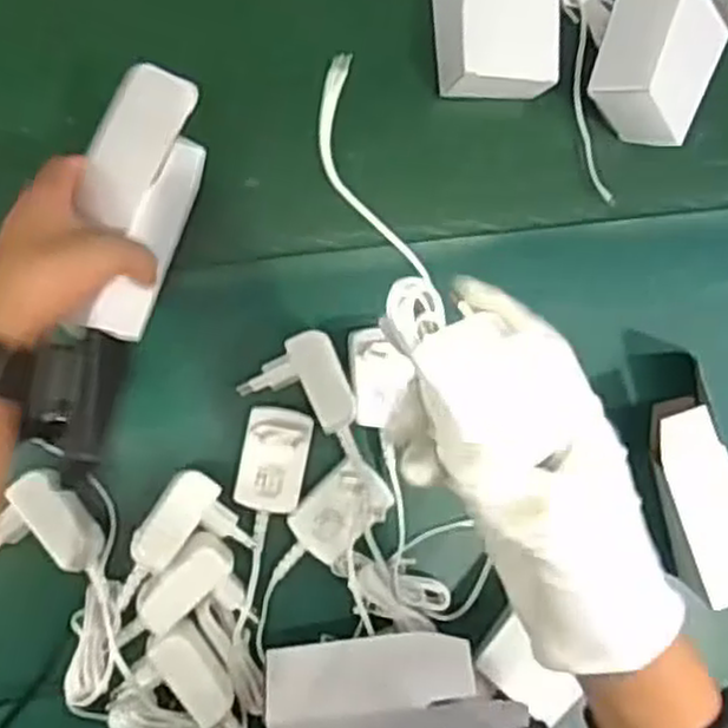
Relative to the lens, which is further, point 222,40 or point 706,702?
point 222,40

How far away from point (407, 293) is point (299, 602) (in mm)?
302

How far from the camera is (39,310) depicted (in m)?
0.406

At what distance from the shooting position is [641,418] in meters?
0.597

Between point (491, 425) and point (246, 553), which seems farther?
point (246, 553)

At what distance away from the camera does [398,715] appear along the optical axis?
1.622 feet

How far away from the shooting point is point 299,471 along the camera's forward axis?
21.24 inches

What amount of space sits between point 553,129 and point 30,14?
1.144ft

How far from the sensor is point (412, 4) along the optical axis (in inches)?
23.28

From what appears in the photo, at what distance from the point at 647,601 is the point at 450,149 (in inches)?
13.62

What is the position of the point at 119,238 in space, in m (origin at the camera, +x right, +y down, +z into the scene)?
(-0.124, -0.064, 0.441)

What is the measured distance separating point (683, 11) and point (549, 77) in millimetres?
90

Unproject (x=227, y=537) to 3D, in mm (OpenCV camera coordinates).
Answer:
(-81, 102, 530)

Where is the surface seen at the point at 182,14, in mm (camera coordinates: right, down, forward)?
(-123, -236, 574)

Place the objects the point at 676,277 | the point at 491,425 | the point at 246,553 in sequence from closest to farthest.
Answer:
the point at 491,425 < the point at 246,553 < the point at 676,277

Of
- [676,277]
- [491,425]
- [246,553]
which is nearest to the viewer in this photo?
[491,425]

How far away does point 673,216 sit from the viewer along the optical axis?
23.23 inches

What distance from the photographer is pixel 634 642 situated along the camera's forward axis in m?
0.319

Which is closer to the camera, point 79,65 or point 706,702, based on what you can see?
point 706,702

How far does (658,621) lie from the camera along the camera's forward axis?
1.065ft

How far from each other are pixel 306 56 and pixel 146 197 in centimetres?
19.9

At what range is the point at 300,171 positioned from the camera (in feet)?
1.861

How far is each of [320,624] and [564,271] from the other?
10.86 inches
